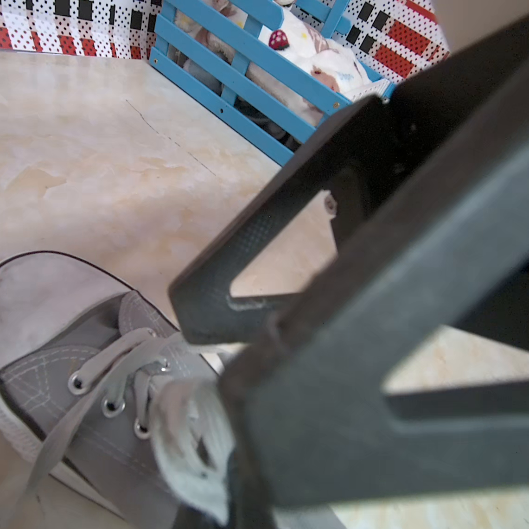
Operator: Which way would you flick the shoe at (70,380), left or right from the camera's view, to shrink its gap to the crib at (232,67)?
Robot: Right.
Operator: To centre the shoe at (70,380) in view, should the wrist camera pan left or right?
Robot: Left.
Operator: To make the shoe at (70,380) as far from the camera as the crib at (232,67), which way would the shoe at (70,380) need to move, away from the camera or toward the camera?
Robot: Away from the camera.
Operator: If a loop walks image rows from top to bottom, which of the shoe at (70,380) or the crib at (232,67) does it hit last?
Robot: The shoe.
